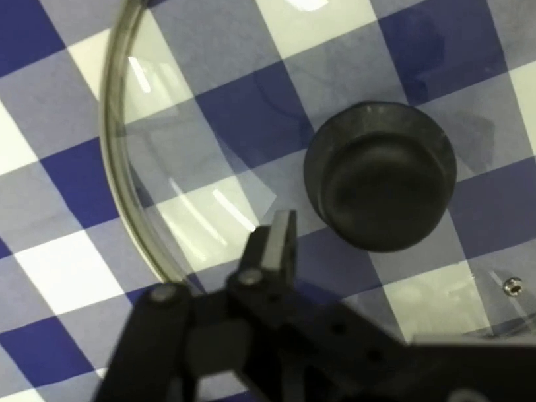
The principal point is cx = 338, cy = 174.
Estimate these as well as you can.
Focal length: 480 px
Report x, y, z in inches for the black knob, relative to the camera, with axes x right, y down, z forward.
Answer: (0.6, -0.2, 6.3)
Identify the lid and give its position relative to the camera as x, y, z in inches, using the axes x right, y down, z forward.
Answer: (1.2, -1.5, 8.0)
